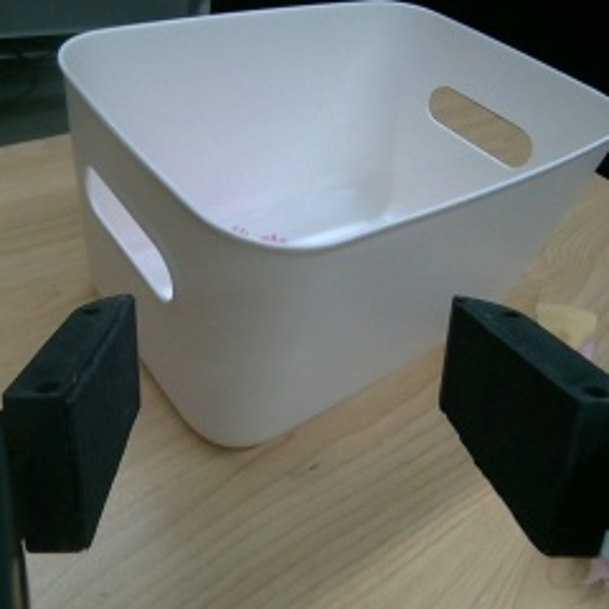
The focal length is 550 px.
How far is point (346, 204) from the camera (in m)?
0.439
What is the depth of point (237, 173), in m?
0.384
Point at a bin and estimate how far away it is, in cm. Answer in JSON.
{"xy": [310, 163], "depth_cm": 42.0}
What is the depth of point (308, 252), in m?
0.176
